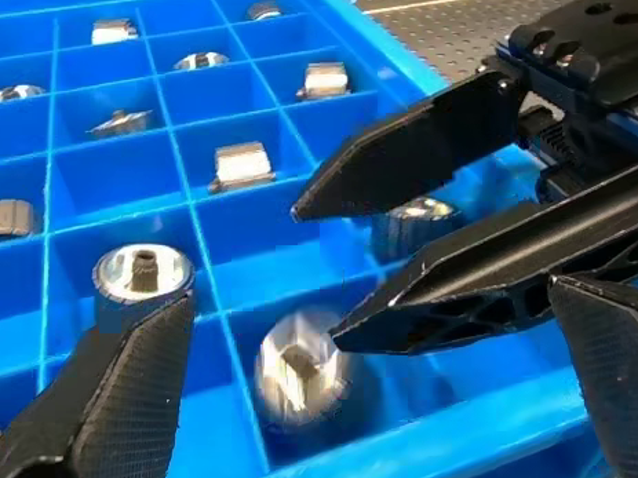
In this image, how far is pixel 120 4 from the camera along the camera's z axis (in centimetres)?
33.2

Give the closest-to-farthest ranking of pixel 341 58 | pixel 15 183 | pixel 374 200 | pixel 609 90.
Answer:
1. pixel 609 90
2. pixel 374 200
3. pixel 15 183
4. pixel 341 58

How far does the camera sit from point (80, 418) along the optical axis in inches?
2.56

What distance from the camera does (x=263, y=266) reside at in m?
0.24

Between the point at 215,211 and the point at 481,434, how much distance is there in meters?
0.14

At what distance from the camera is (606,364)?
0.09 metres

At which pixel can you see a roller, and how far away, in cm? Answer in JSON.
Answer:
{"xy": [301, 379], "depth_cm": 16.5}

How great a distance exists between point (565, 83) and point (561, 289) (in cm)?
5.7

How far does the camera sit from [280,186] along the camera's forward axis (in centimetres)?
22.2

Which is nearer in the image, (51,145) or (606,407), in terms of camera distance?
(606,407)

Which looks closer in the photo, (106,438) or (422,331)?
(106,438)

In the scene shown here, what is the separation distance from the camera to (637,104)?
0.12 m

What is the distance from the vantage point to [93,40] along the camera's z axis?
319 millimetres

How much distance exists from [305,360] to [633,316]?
0.345 feet

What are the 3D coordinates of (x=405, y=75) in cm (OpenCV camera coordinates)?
(3.8, -7.1, 23.5)

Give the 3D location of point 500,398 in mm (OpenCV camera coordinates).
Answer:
(42, 37, 127)

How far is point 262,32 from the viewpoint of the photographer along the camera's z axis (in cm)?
32.8

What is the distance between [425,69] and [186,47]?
151mm
